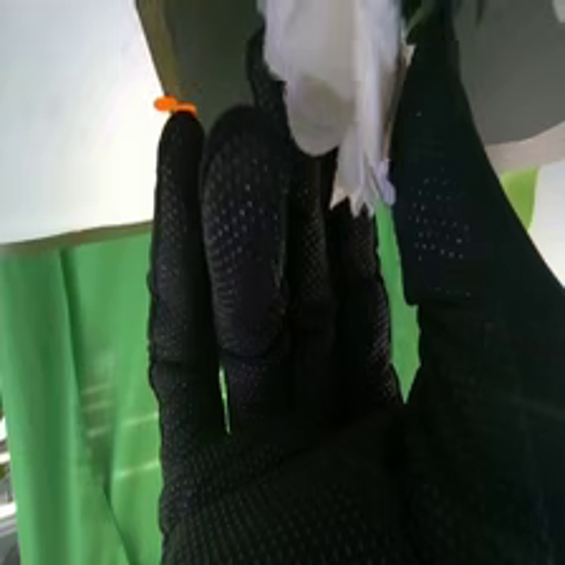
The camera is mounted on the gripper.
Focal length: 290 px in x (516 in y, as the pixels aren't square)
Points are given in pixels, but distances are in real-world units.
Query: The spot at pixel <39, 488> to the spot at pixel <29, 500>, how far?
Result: 3.7 cm.
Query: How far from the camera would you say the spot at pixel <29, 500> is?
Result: 104.3 cm.
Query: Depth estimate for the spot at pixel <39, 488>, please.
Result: 105.1 cm.
